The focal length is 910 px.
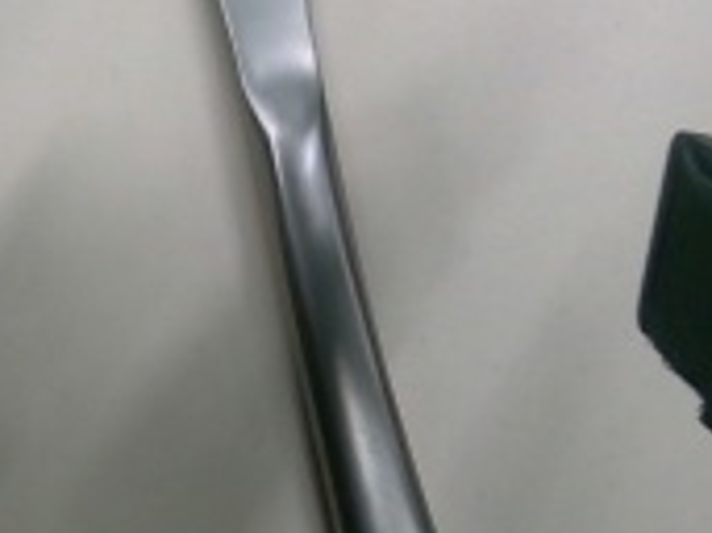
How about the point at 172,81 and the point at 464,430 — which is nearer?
the point at 172,81

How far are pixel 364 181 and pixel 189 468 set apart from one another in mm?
47

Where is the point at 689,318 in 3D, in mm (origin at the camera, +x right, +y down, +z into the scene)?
(34, 5, 99)

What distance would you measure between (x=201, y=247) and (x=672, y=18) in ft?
0.272

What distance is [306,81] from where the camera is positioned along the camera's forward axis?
0.126 meters

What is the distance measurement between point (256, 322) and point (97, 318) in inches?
0.87

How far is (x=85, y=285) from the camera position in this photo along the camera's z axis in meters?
0.118

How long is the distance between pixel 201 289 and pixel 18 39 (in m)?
0.041

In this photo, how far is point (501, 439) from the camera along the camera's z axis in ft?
0.468

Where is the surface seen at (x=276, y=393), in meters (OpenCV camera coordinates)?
(-0.012, 0.018, 0.129)

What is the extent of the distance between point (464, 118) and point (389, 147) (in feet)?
0.042

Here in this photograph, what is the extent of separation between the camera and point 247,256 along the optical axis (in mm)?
126

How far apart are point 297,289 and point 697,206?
0.054 meters

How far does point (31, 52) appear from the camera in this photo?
0.113 m

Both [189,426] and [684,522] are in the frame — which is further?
[684,522]

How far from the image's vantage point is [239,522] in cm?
12.9

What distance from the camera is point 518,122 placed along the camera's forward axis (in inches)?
5.47

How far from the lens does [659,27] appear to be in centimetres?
14.6

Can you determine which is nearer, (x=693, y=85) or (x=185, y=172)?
(x=185, y=172)

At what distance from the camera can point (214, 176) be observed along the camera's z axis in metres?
0.123

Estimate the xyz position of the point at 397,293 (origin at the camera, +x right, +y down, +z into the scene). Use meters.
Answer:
(0.005, 0.004, 0.134)
